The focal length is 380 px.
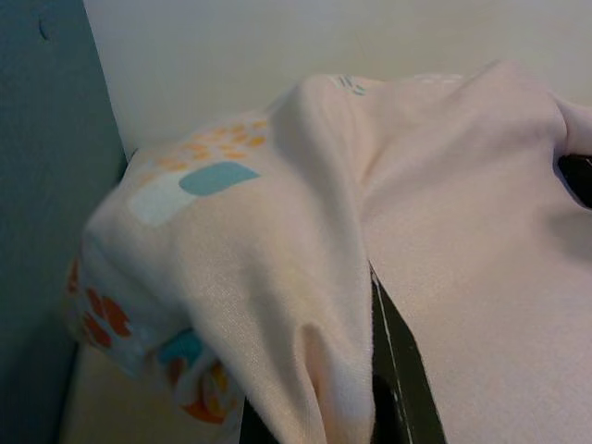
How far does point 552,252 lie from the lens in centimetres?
13.4

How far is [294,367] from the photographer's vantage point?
0.062 m

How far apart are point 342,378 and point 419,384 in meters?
0.014

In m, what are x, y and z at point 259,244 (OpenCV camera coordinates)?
(-0.008, 0.005, 0.075)

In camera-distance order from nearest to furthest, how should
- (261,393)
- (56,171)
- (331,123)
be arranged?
(261,393) < (331,123) < (56,171)

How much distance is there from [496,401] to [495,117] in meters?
0.112

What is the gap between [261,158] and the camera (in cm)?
11.4

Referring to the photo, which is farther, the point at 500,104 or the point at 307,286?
the point at 500,104

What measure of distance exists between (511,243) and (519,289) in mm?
23

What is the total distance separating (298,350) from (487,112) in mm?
135

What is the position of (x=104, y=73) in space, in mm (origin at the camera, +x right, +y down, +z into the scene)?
(-402, -308, 787)

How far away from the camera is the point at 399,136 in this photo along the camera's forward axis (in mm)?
138

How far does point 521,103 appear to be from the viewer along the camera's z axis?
16.4cm

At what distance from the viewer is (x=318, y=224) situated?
8.5cm

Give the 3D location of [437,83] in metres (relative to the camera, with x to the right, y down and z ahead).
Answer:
(0.064, -0.064, 0.174)

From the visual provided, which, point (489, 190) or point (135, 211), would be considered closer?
point (135, 211)

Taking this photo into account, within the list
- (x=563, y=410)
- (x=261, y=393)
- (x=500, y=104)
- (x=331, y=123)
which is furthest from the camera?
(x=500, y=104)

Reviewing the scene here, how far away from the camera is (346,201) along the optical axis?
0.299 ft

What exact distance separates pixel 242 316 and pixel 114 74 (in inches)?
34.63

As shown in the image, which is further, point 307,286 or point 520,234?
point 520,234

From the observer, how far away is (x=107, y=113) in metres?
0.749

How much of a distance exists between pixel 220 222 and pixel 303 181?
1.12 inches

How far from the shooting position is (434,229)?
4.85 inches
